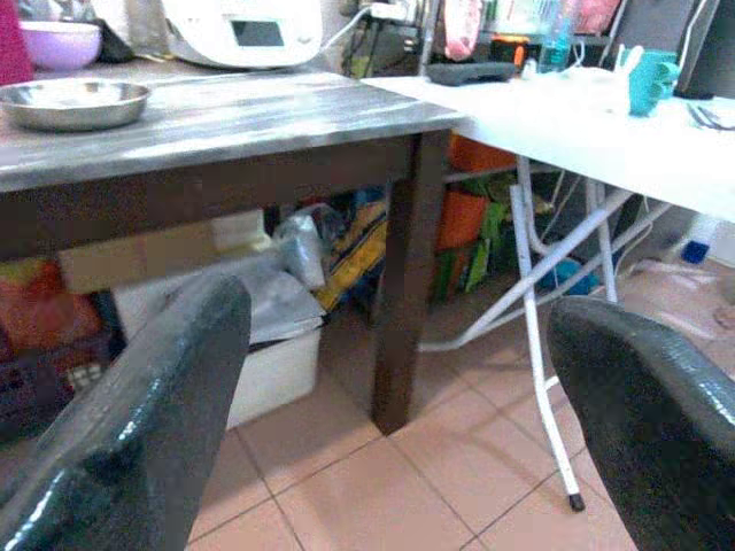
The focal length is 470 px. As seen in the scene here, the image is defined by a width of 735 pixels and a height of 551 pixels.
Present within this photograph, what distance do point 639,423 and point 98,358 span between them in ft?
3.744

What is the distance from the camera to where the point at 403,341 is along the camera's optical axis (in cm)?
90.9

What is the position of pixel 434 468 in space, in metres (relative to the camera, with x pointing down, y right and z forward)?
(0.407, 0.133, 0.975)

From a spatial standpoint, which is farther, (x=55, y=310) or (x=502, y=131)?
(x=55, y=310)

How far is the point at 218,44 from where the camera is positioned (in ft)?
2.663

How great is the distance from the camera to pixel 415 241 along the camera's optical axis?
2.574ft

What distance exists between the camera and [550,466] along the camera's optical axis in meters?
0.995

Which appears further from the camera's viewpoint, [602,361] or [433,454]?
[433,454]

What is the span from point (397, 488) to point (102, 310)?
723 mm

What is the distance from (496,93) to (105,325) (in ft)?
3.070

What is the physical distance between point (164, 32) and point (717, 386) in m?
1.151

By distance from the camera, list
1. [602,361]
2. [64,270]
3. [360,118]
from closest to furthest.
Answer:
1. [602,361]
2. [360,118]
3. [64,270]

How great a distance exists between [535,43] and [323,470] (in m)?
1.130

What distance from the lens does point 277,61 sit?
2.810 feet

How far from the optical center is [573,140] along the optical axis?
60.6 cm

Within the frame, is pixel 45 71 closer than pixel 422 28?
Yes

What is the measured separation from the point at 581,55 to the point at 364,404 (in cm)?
103.4

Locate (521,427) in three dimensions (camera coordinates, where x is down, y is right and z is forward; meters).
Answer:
(0.355, 0.350, 1.081)

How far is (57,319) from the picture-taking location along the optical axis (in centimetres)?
93.8

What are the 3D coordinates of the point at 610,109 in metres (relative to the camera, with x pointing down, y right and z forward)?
(-0.274, 0.395, 0.766)

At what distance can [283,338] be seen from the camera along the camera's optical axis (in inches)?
38.12

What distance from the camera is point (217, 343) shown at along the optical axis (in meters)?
0.080

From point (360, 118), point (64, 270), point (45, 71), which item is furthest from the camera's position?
point (64, 270)
